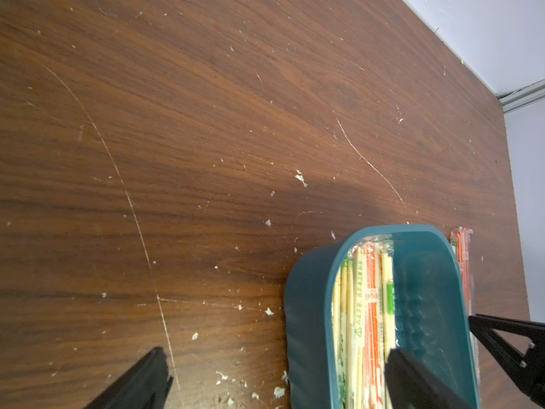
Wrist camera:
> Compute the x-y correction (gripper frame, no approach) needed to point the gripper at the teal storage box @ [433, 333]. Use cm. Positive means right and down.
15.6, 10.8
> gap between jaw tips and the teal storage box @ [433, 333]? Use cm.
21.1
